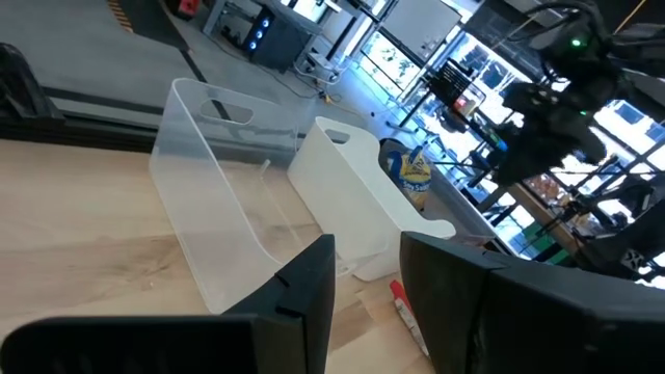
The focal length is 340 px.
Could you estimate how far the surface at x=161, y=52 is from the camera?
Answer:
220.3 cm
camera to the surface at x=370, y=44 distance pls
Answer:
404.8 cm
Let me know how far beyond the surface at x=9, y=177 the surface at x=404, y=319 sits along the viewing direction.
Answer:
14.3 cm
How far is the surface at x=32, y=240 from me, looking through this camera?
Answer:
19.7 cm
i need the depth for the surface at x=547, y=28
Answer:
44.6 cm
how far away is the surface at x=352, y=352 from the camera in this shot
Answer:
28.4 cm
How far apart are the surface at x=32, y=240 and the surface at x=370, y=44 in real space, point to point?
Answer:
429.3 cm
